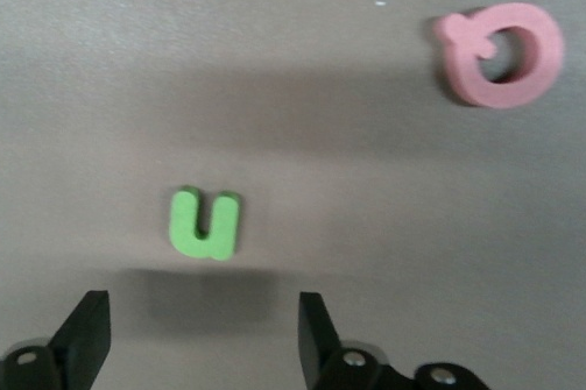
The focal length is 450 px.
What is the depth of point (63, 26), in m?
0.16
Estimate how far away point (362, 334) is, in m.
0.17
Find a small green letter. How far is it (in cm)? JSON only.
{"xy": [216, 245], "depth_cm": 16.1}
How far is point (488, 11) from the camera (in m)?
0.14
